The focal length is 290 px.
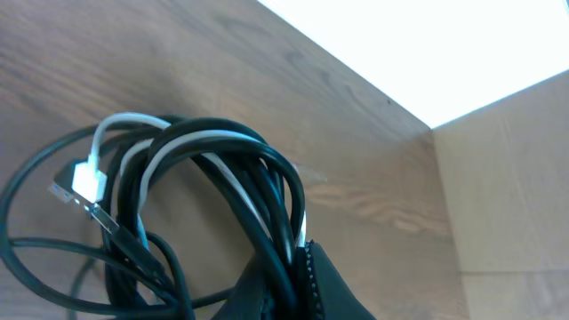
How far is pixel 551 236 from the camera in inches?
22.30

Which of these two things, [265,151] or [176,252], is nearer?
[265,151]

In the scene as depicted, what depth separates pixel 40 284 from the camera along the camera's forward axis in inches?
8.58

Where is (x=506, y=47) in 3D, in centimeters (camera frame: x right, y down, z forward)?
(45.5, -23.5, 59.3)

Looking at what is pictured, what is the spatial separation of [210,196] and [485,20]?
1.955 feet

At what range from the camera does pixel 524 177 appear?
0.63 metres

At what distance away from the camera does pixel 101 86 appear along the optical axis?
299 mm

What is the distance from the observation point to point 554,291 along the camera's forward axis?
21.35 inches

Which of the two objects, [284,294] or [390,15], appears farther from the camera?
[390,15]

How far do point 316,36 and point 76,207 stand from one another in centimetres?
51.2

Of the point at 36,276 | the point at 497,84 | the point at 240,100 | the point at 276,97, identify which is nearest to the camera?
the point at 36,276

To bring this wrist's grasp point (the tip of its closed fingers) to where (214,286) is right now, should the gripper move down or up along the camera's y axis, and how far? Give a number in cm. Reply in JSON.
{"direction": "down", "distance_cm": 10.2}

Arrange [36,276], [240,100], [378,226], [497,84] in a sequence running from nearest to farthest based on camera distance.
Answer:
[36,276]
[240,100]
[378,226]
[497,84]

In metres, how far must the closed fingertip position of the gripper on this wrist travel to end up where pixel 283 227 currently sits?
0.01

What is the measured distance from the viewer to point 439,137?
0.82 metres

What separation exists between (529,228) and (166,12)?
77.8 centimetres

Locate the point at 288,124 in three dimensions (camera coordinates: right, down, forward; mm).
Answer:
(2, -57, 463)

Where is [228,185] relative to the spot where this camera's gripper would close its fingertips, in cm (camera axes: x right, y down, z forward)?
(-1.8, -2.5, 0.1)

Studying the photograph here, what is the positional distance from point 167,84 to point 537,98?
2.581ft

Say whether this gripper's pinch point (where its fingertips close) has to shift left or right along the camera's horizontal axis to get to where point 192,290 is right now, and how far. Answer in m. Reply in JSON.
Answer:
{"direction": "left", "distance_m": 0.096}

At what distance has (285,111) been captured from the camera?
1.536ft

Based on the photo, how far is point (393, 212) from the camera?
57.8 centimetres

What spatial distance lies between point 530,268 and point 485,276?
8.5 cm

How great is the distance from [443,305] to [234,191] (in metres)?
0.66

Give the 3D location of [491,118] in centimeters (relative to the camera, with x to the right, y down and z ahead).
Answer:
(51.6, -10.6, 72.4)

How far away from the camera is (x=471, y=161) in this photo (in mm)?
728

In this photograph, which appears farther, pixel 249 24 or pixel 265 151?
pixel 249 24
